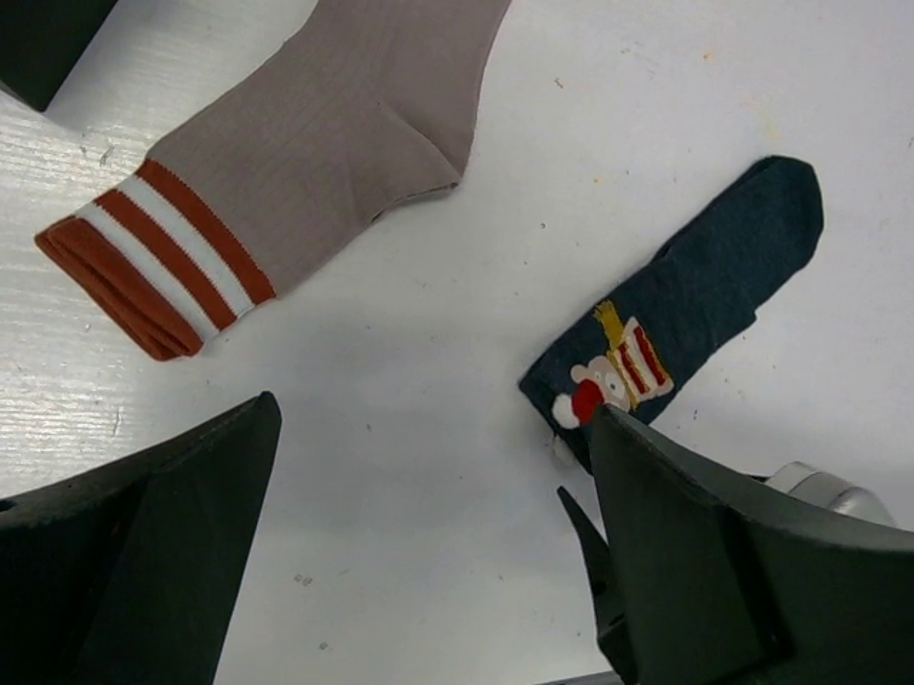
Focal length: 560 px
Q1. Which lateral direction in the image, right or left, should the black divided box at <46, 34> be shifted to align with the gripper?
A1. right

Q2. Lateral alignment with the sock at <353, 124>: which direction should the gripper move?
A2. left

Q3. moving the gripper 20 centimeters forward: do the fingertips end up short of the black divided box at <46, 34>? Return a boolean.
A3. false

